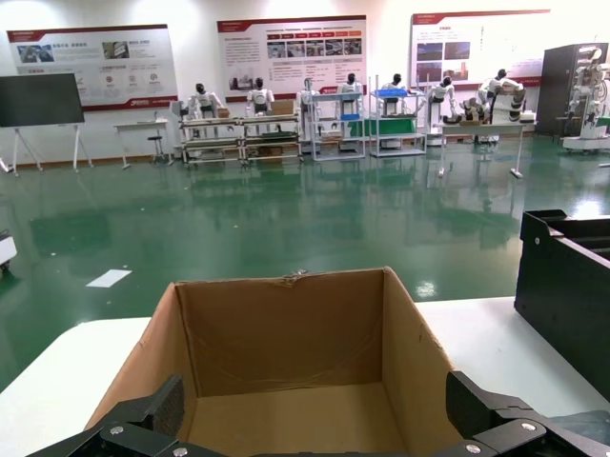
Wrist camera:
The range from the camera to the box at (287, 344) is 0.434 m.
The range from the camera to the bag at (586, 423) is 0.393 m.
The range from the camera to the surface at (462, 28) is 7.225 m.
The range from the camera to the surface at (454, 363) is 0.490 m.
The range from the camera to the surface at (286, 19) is 7.053 m.
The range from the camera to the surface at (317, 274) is 0.407 m.
